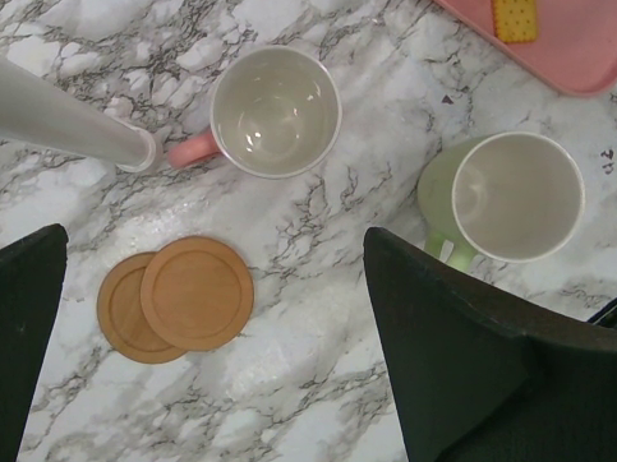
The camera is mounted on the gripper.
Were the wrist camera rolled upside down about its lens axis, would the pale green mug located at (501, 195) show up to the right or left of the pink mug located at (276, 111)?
Left.

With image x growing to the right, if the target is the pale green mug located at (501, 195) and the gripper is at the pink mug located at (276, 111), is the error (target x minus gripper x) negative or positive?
Positive.

